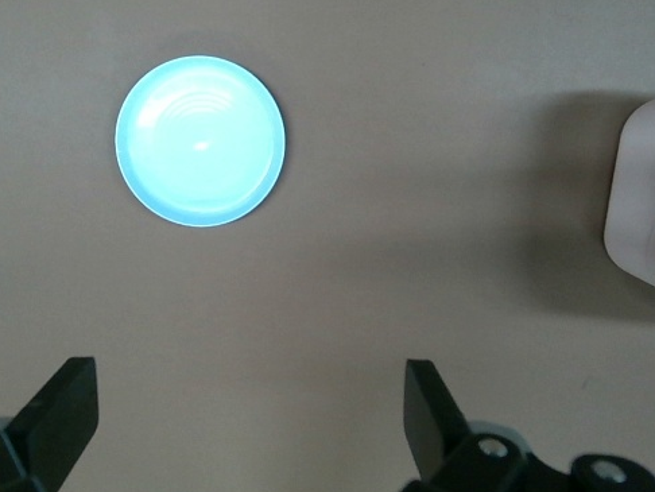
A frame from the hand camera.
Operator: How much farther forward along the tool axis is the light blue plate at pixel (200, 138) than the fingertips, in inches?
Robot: Estimated 16.7 in.
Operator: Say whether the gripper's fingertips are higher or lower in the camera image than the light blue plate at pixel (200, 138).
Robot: The gripper's fingertips are lower in the camera image.
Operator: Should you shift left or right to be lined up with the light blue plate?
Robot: Hmm, left.
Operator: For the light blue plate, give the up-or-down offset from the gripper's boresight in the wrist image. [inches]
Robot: Shift 3.3 in up to line up.
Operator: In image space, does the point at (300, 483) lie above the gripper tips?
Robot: No.
